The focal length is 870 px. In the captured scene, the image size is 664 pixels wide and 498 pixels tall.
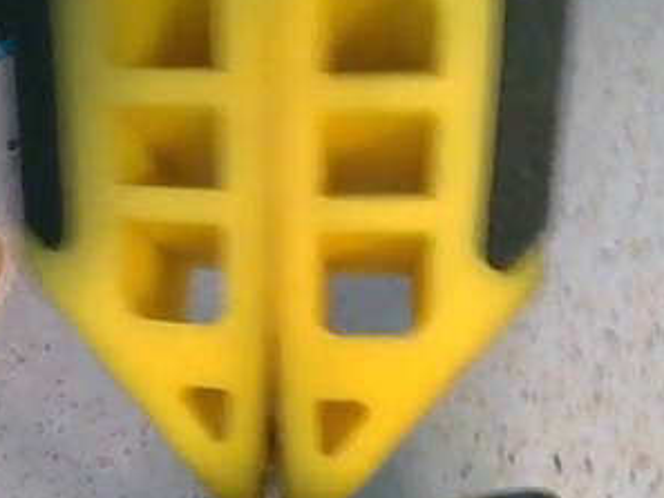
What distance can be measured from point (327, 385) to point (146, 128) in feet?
0.10

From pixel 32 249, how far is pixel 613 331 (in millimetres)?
246

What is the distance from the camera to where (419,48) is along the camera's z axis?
84 mm

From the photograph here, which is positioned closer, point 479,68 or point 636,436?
point 479,68

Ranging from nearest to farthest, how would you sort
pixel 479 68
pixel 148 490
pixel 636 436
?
pixel 479 68 < pixel 636 436 < pixel 148 490

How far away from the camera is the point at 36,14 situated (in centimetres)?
7.8

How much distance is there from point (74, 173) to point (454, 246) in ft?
0.12

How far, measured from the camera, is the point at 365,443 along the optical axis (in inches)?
3.33

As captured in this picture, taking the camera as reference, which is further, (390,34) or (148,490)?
(148,490)

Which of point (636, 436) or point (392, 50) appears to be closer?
point (392, 50)

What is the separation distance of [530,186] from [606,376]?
222 mm

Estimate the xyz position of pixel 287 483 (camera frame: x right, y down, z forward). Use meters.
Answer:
(-0.005, 0.023, 0.086)

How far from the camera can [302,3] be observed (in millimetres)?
77

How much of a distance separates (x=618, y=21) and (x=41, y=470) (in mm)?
326

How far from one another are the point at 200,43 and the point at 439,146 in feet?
0.09

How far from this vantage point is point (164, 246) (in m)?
0.09

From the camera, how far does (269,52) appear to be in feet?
0.26

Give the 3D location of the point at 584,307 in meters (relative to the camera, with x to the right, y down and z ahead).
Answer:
(0.084, 0.020, 0.307)

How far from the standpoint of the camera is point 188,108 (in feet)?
0.26

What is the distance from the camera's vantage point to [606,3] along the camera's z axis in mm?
412

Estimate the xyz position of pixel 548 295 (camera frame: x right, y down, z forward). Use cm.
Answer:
(7.5, 1.7, 31.7)

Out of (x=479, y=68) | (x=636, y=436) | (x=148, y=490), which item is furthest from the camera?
(x=148, y=490)

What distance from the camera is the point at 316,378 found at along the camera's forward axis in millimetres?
83
